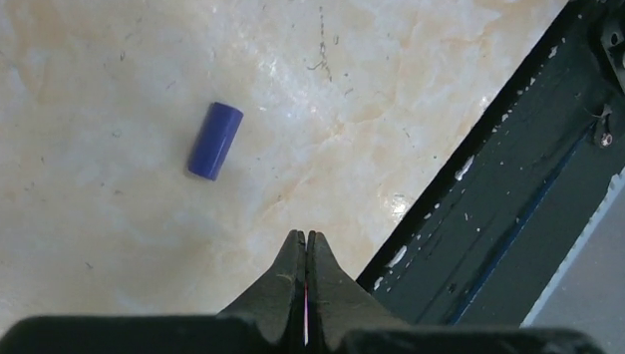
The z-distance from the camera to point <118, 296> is 17.1 centimeters.
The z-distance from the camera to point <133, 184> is 16.7 centimeters.
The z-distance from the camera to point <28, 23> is 14.4 centimeters.
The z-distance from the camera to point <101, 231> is 16.4 centimeters.
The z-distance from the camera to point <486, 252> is 26.4 centimeters.
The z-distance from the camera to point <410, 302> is 24.1 centimeters.
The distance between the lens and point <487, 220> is 25.9 centimeters.
